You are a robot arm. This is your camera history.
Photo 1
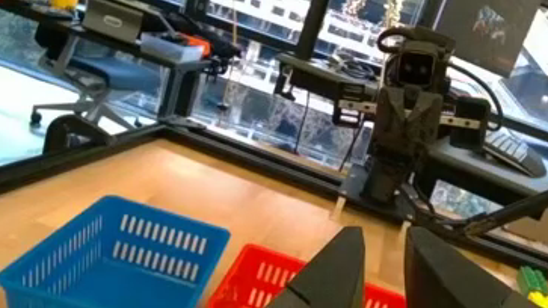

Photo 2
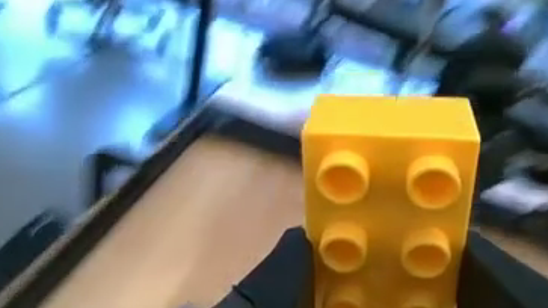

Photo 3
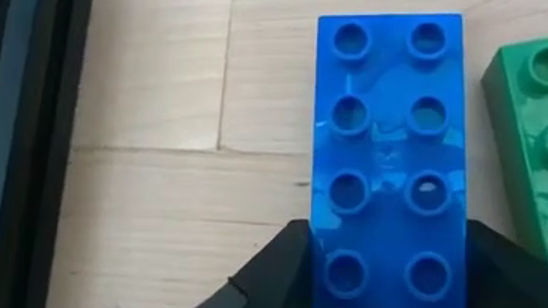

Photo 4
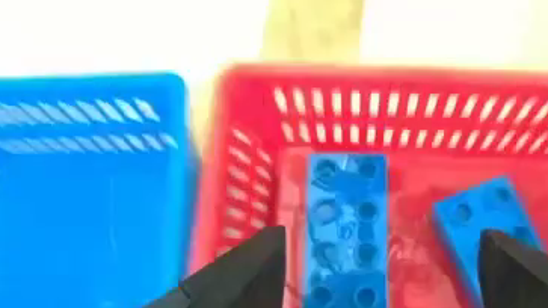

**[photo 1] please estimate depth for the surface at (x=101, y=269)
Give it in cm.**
43.8 cm

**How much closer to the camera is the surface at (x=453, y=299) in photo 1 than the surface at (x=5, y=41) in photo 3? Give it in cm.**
6.1 cm

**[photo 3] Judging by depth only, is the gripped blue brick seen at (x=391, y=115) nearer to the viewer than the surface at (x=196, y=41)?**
yes

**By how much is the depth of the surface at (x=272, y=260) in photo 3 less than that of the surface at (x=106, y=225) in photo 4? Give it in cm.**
14.0 cm

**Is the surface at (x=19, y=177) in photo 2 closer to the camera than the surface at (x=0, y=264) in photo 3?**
no

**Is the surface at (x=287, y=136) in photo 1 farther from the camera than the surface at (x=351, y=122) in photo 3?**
yes

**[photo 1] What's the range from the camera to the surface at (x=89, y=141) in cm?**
67.0 cm

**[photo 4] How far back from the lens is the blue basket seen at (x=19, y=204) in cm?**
23.5 cm

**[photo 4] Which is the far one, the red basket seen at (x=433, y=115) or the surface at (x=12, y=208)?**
the surface at (x=12, y=208)

